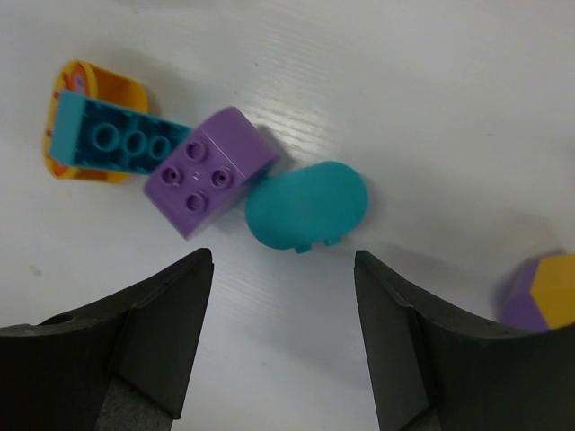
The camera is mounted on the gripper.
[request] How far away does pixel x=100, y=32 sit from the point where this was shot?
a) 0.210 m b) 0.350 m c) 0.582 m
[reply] a
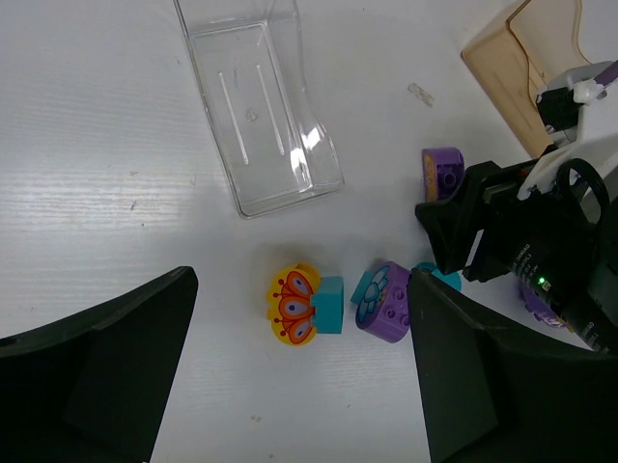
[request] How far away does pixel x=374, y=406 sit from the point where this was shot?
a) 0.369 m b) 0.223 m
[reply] a
